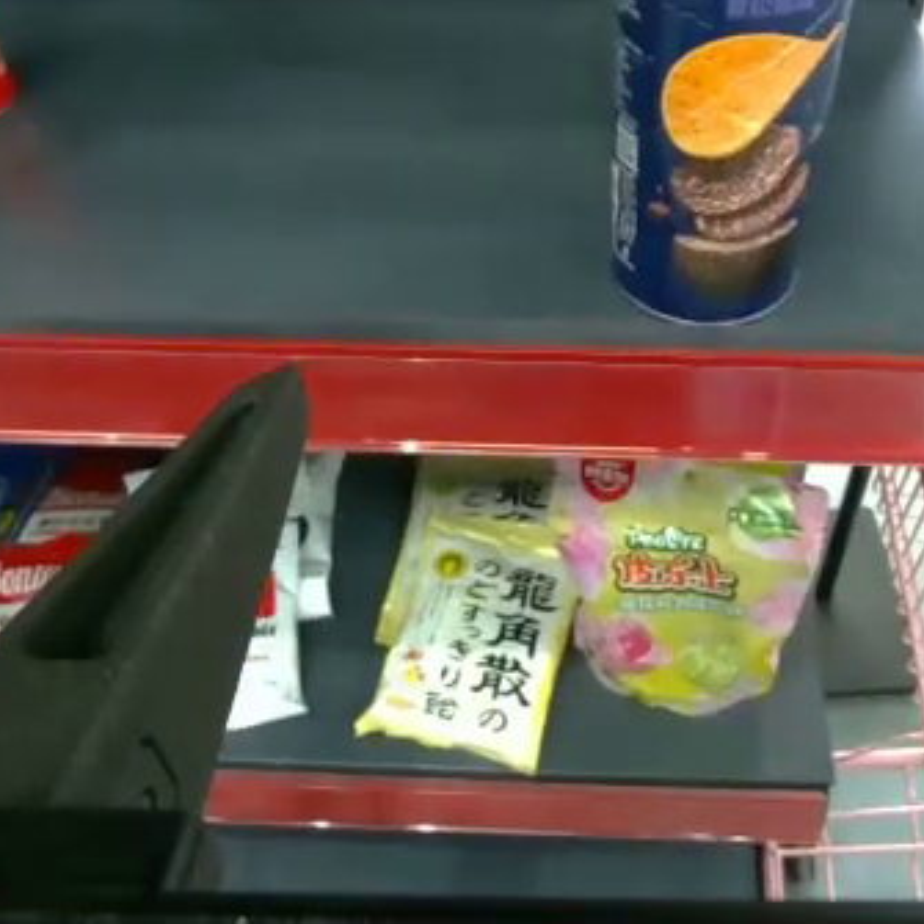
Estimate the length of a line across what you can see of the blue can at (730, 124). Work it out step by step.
True span ≈ 5.9 cm
Edges: (620, 121), (821, 128)
Apparent span = √((821 − 620)² + (128 − 121)²) = 201 px
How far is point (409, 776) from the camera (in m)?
0.64
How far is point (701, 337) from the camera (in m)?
0.31
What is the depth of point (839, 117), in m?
0.40
